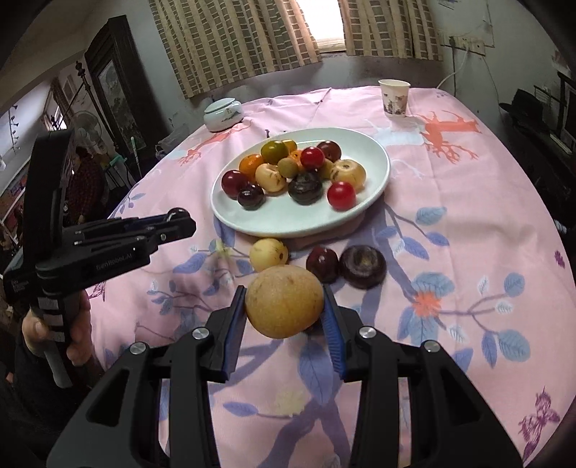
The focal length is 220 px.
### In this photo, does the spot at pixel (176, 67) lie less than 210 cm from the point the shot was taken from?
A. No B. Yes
B. Yes

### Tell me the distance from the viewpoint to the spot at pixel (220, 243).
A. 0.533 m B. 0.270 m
B. 0.270 m

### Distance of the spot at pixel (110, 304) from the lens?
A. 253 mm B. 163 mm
A. 253 mm

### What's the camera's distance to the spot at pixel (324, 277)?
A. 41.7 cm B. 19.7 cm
B. 19.7 cm

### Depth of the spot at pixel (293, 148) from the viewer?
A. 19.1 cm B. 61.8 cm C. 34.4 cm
C. 34.4 cm

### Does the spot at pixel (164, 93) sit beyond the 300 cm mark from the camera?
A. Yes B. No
B. No

